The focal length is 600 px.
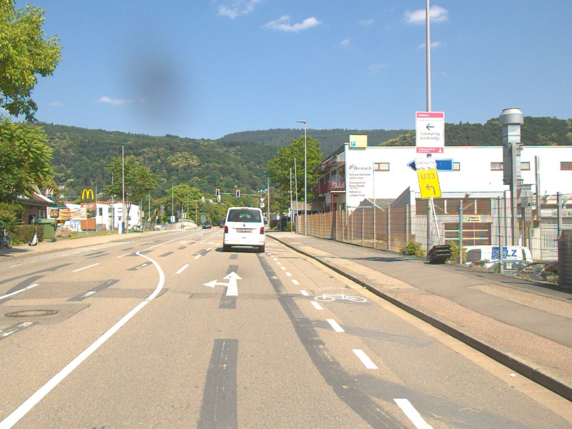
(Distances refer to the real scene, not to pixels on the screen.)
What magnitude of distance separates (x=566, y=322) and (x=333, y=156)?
64281 mm

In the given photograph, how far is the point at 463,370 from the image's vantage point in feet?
21.4

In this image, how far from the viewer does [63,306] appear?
10.9 metres

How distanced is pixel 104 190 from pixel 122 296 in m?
59.3

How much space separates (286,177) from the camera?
247ft

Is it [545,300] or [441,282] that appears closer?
[545,300]

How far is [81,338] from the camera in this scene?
770 cm

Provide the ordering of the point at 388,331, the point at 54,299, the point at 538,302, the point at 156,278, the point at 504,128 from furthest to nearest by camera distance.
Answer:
the point at 504,128 → the point at 156,278 → the point at 54,299 → the point at 538,302 → the point at 388,331

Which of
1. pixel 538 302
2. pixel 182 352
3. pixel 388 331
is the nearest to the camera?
pixel 182 352

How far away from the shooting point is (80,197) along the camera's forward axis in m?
59.8

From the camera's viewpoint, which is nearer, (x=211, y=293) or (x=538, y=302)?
(x=538, y=302)

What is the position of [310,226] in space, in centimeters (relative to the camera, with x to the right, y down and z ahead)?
(197, 95, 4950)

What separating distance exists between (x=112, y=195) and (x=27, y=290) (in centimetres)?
5777

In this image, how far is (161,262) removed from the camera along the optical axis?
71.7 ft

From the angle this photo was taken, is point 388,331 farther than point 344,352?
Yes

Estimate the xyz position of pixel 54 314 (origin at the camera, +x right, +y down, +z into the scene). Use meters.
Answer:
(-3.86, 1.58, 9.86)

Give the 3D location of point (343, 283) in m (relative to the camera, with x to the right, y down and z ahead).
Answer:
(1.45, 1.67, 15.31)

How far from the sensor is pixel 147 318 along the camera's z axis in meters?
9.42

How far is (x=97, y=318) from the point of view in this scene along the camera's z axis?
9.29 m

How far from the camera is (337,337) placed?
322 inches

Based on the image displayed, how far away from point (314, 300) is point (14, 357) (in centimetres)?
656

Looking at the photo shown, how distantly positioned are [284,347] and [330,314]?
2976 millimetres

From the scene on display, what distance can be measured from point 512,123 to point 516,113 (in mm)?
787
